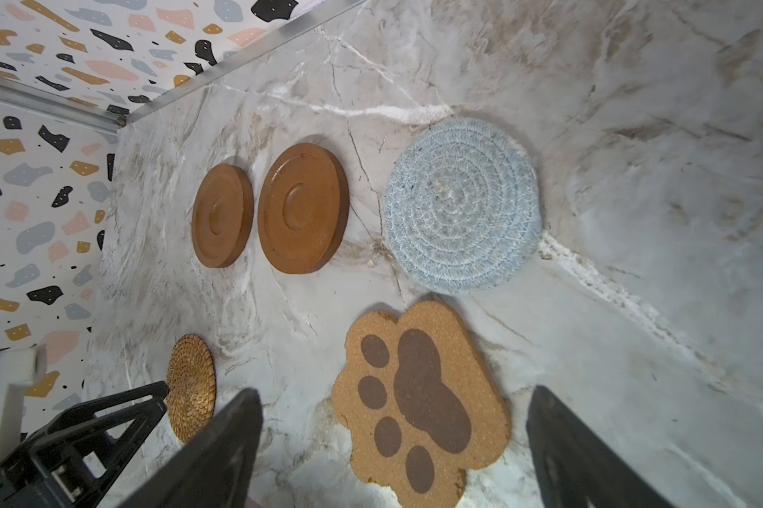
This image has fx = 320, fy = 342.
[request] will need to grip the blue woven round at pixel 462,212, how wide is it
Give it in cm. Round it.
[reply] 10
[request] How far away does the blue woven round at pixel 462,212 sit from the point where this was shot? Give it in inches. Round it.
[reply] 8
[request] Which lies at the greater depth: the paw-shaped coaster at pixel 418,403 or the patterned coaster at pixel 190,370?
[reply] patterned coaster
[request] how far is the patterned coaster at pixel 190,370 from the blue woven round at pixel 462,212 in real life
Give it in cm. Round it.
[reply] 35
